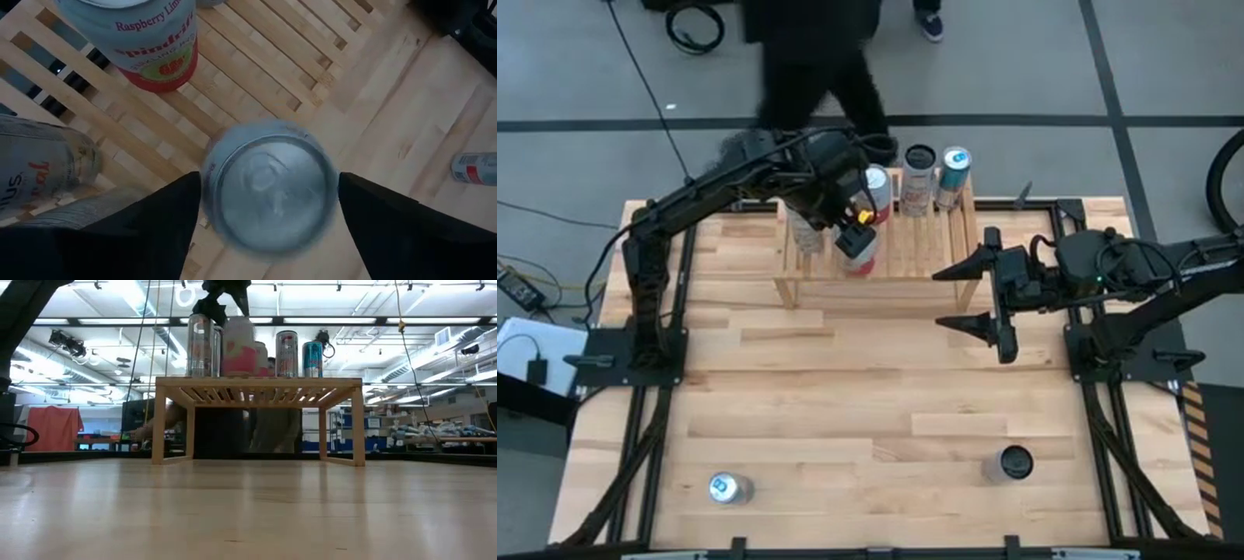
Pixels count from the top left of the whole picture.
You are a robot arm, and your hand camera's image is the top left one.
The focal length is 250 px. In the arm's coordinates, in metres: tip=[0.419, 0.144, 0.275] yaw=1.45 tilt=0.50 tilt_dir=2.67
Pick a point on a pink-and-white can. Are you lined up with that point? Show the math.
Pink-and-white can: at (268, 195)
Going straight down, the gripper lands at: (273, 186)
Offset right in the image: about -0.006 m
Offset up in the image: about -0.003 m
Image right, in the arm's axes = (cos(yaw), sin(yaw)) = (cos(1.45), sin(1.45)) = (0.121, 0.993)
Image up, in the arm's axes = (-sin(yaw), cos(yaw)) = (-0.993, 0.121)
Move = offset right * image right + offset up * image up = -0.006 * (0.121, 0.993) + (-0.003) * (-0.993, 0.121) = (0.002, -0.006) m
New position = tip + move = (0.419, 0.144) + (0.002, -0.006) = (0.421, 0.138) m
Distance to move = sqrt(0.002^2 + (-0.006)^2) = 0.006 m
Lined up (within 0.02 m)? 0.006 < 0.02, so yes
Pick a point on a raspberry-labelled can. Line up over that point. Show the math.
Raspberry-labelled can: at (143, 39)
Going straight down, the gripper lands at: (273, 186)
Offset right in the image: about -0.059 m
Offset up in the image: about 0.068 m
Image right, in the arm's axes = (cos(yaw), sin(yaw)) = (cos(1.45), sin(1.45)) = (0.121, 0.993)
Image up, in the arm's axes = (-sin(yaw), cos(yaw)) = (-0.993, 0.121)
Move = offset right * image right + offset up * image up = -0.059 * (0.121, 0.993) + 0.068 * (-0.993, 0.121) = (-0.075, -0.050) m
New position = tip + move = (0.419, 0.144) + (-0.075, -0.050) = (0.344, 0.094) m
Distance to move = sqrt((-0.075)^2 + (-0.050)^2) = 0.090 m
Lined up to begin with (within 0.02 m)? 0.090 >= 0.02, so no
